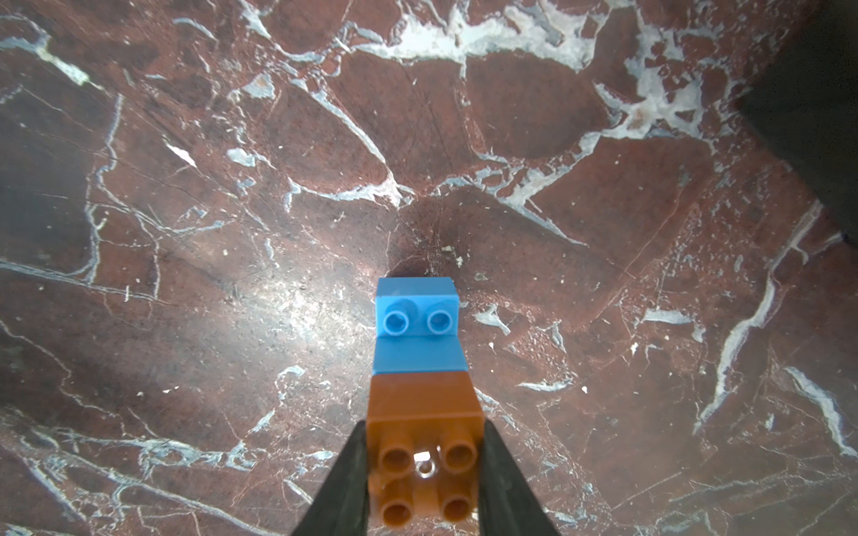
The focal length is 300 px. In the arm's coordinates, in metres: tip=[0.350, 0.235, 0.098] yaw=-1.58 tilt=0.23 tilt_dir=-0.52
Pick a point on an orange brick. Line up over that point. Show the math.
Orange brick: pixel (420, 404)
Going straight down, the gripper lands at: (423, 435)
Gap right in the picture ≈ -0.002 m
Gap up in the picture ≈ 0.018 m
Picture right, in the arm's axes = (cos(yaw), sin(yaw)) = (cos(-1.58), sin(-1.58)) = (-0.009, -1.000)
Picture up, in the arm's axes = (-sin(yaw), cos(yaw)) = (1.000, -0.009)
Move = gap right · picture right + gap up · picture up = -0.002 · (-0.009, -1.000) + 0.018 · (1.000, -0.009) = (0.018, 0.002) m
Target = tip + move = (0.350, 0.235) + (0.018, 0.002) = (0.368, 0.237) m
Length of the move = √(0.018² + 0.002²) = 0.018 m
Already lined up (within 0.02 m)? 0.018 < 0.02, so yes
